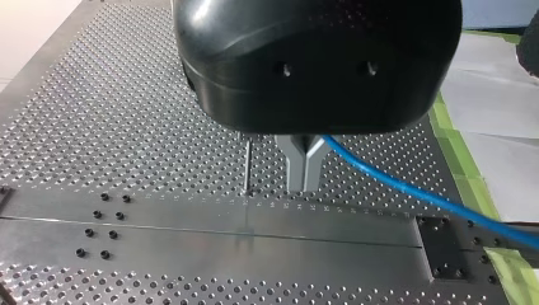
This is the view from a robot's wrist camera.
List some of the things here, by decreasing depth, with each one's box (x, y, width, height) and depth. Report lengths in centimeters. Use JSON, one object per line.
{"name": "metal rod", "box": [244, 139, 8, 57], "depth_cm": 52.4}
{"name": "green tape", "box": [486, 248, 53, 57], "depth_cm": 50.5}

